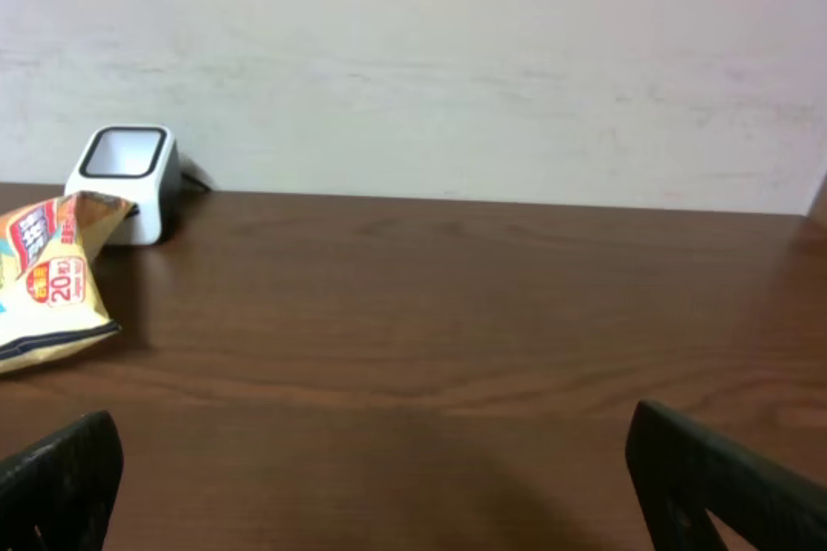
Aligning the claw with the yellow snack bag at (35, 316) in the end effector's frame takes 0.20 m to the left and 0.08 m down.
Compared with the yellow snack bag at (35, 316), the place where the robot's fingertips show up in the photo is lower.
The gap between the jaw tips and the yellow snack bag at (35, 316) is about 0.29 m.
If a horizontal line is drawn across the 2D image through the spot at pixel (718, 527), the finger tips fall above it.
